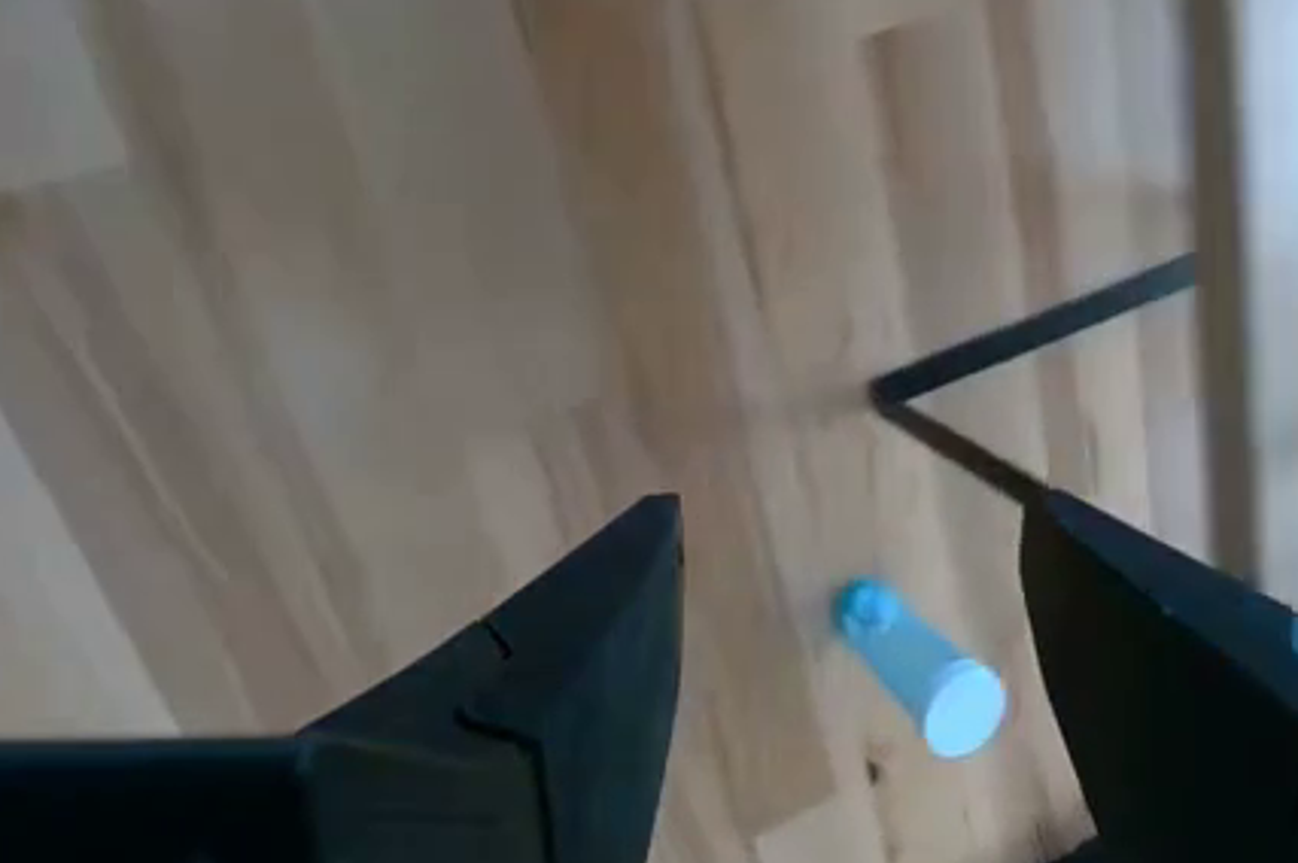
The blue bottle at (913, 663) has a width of 0.9 inches.
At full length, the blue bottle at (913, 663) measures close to 2.7 inches.
